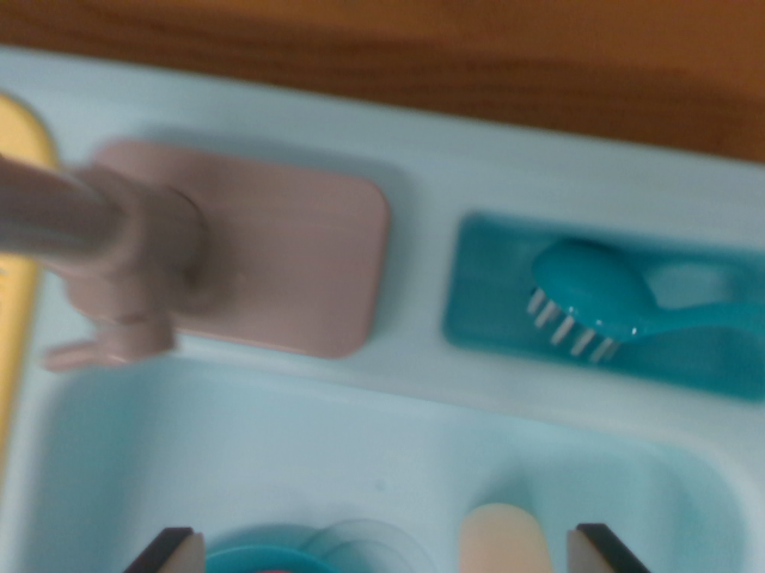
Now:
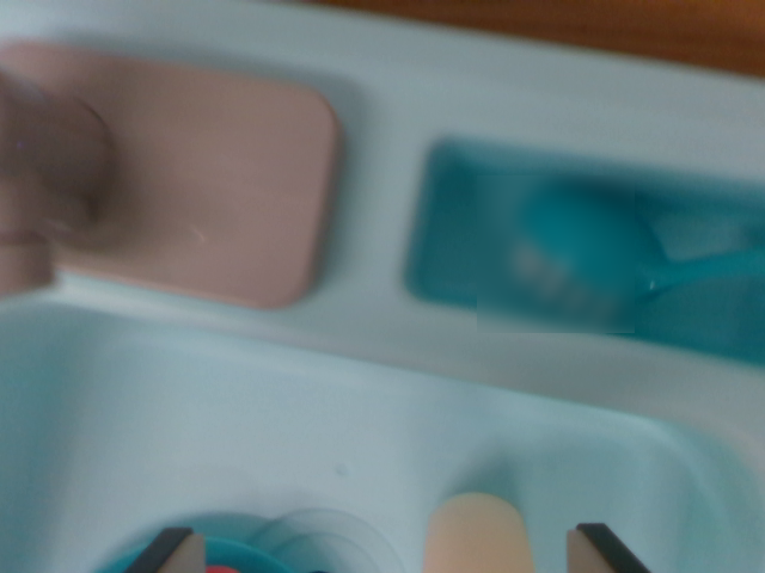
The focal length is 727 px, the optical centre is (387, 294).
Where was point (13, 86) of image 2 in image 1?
[145, 197]
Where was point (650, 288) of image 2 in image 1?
[644, 333]
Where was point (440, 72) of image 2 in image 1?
[468, 159]
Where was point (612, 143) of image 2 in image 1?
[611, 216]
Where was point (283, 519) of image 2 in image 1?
[330, 529]
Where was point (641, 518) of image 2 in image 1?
[641, 523]
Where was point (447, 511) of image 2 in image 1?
[474, 520]
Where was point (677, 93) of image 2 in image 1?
[663, 174]
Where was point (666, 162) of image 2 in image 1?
[655, 231]
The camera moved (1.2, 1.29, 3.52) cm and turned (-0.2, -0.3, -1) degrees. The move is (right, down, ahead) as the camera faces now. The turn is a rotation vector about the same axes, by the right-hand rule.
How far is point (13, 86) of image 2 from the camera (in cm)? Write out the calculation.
Match in image 1: (145, 197)
Lens distortion: small
Without the rotation = (145, 197) rotated by (0.2, 0.3, 1) degrees = (151, 190)
Shift in x = 151 - 13 = 138 px
Pixels from centre = 151 - 387 = -236 px
Depth = (focal length · move right - pixels from centre · move ahead) / shift = (727 · 1.2 - (-236) · 3.52) / 138 = (872.4 - (-830.72)) / 138 = 1703.12 / 138 = 12.3 cm
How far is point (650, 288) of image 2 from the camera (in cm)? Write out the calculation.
Match in image 1: (644, 333)
Lens distortion: small
Without the rotation = (644, 333) rotated by (0.2, 0.3, 1) degrees = (648, 335)
Shift in y = 335 - 288 = 47 px
Pixels from centre = 335 - 294 = 41 px
Depth = (focal length · move down - pixels from centre · move ahead) / shift = (727 · 1.29 - 41 · 3.52) / 47 = (937.83 - 144.32) / 47 = 793.51 / 47 = 16.9 cm
